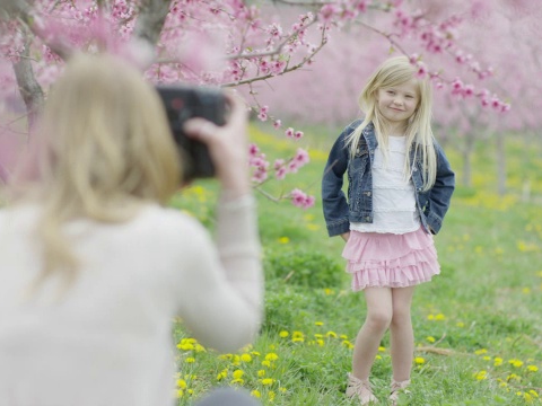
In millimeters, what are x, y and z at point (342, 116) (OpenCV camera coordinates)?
(2802, -3376, 29497)

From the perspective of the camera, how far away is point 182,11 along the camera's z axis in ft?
10.4

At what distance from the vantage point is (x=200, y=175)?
1723 mm

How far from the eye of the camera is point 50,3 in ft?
10.2

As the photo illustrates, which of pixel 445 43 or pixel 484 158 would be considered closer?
pixel 445 43

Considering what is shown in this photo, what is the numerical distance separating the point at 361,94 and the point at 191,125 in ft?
6.74

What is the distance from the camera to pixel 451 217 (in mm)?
11176

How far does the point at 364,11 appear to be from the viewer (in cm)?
238

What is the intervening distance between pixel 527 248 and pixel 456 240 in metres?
0.83

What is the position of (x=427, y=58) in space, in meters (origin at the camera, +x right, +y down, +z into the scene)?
(3.49, -3.24, 16.88)

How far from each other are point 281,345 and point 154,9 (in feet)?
7.72

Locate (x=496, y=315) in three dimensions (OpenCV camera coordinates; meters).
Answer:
(1.62, 0.81, 5.44)

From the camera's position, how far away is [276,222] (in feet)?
26.7

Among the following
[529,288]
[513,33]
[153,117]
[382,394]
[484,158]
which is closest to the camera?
[153,117]

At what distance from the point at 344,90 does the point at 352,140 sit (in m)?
23.8

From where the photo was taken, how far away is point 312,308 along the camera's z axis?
5009 millimetres

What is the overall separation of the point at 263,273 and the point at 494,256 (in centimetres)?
377

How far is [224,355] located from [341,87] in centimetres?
2418

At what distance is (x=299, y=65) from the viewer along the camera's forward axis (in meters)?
2.91

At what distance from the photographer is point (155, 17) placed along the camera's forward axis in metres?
2.17

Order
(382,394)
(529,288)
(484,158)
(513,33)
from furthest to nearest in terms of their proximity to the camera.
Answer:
(484,158), (513,33), (529,288), (382,394)

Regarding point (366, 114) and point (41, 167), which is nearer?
point (41, 167)

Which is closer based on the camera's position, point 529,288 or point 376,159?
point 376,159
